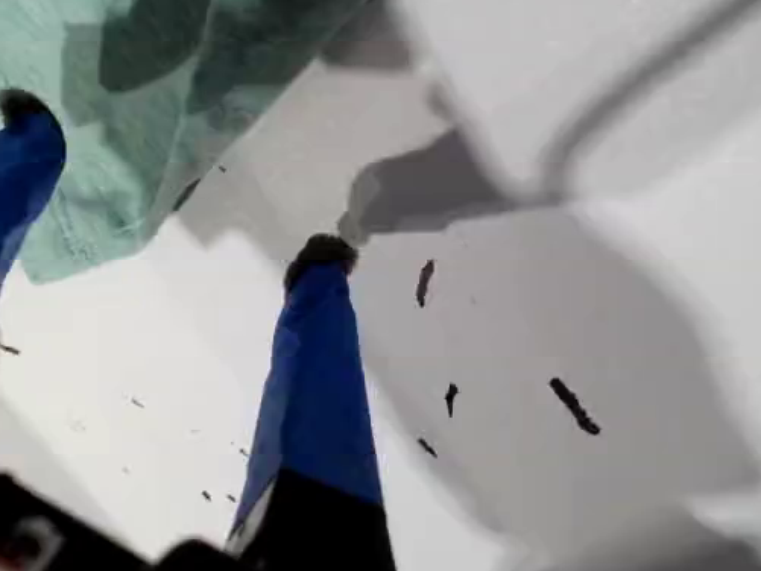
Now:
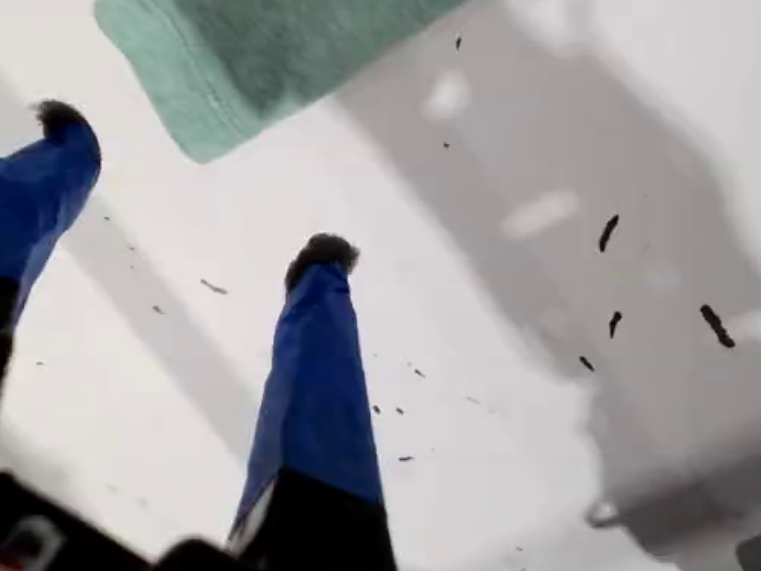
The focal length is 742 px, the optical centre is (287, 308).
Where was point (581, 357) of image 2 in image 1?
[419, 439]
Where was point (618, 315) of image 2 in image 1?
[454, 388]
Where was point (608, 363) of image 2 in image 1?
[450, 448]
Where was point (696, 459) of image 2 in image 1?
[573, 565]
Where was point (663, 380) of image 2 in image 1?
[516, 469]
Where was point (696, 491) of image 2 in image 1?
out of view
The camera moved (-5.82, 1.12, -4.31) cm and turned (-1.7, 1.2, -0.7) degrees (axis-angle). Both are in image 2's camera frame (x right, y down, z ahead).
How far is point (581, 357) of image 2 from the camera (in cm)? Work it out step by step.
In image 1: (419, 439)
Lens distortion: small
With the camera's turn undone = (419, 439) rotated by (1.7, -1.2, 0.7) degrees = (401, 417)
Shift in x = 401 - 581 = -180 px
Pixels from centre = 401 - 287 = 114 px
Depth = (focal length * move right - pixels from centre * move ahead) / shift = (742 * (-5.82) - 114 * (-4.31)) / (-180) = (-4318.44 - (-491.34)) / (-180) = -3827.1 / (-180) = 21.3 cm
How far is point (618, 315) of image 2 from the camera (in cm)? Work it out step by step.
In image 1: (454, 388)
Lens distortion: small
With the camera's turn undone = (454, 388) rotated by (1.7, -1.2, 0.7) degrees = (436, 367)
Shift in x = 436 - 618 = -182 px
Pixels from centre = 436 - 287 = 149 px
Depth = (focal length * move right - pixels from centre * move ahead) / shift = (742 * (-5.82) - 149 * (-4.31)) / (-182) = (-4318.44 - (-642.19)) / (-182) = -3676.25 / (-182) = 20.2 cm
